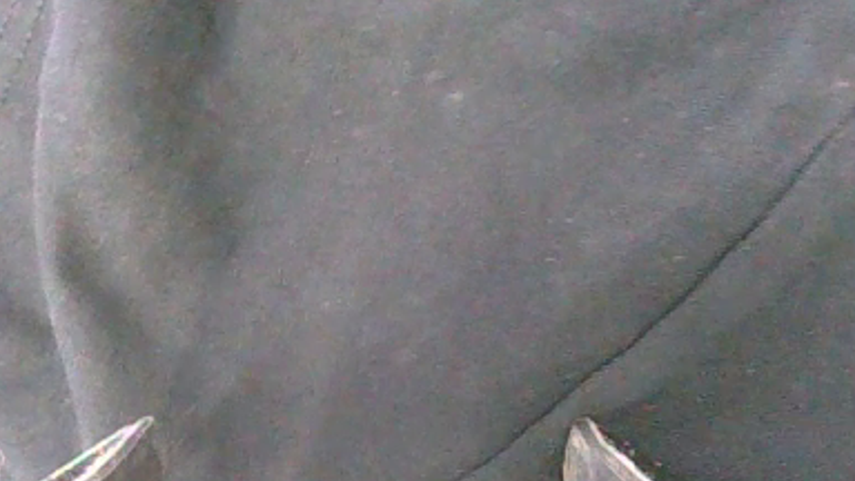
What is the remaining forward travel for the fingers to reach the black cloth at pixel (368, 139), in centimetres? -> 5.1 centimetres forward.
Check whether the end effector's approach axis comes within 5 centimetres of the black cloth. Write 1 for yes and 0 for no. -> 1
